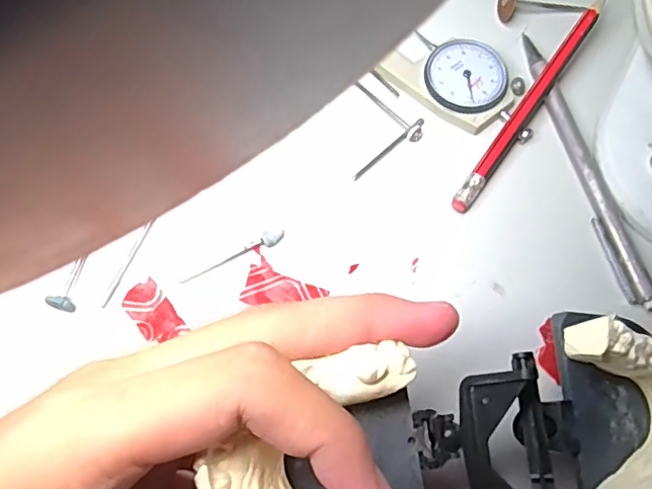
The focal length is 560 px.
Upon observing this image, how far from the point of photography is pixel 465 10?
282mm

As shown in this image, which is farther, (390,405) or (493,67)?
(493,67)

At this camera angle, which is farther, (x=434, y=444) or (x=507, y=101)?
(x=507, y=101)

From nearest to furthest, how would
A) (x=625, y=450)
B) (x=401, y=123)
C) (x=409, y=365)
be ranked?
(x=409, y=365), (x=625, y=450), (x=401, y=123)

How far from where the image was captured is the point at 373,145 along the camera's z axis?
0.828 feet

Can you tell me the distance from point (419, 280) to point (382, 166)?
2.16 inches

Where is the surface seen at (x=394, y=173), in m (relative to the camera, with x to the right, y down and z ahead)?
(0.031, -0.032, 0.251)

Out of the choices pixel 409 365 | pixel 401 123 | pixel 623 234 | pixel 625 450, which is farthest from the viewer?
pixel 401 123

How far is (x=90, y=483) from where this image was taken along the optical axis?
0.121m

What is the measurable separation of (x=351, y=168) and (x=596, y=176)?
0.352 feet

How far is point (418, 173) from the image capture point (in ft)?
0.821

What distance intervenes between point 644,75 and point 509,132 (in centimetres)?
7.2

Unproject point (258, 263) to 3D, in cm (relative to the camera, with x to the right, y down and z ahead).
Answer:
(-2.8, 0.8, 23.6)

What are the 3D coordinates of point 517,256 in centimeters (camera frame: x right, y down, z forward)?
(8.2, 0.5, 23.7)

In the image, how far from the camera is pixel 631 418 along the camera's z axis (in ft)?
0.632

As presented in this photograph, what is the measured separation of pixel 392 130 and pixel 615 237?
106mm

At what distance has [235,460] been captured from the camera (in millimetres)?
142

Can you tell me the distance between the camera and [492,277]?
9.20 inches

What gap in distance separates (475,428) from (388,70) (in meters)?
0.162

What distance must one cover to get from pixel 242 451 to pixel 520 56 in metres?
0.221

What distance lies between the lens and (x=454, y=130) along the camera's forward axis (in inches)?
10.09

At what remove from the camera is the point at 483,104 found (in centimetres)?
25.0

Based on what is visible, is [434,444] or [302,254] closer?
[434,444]
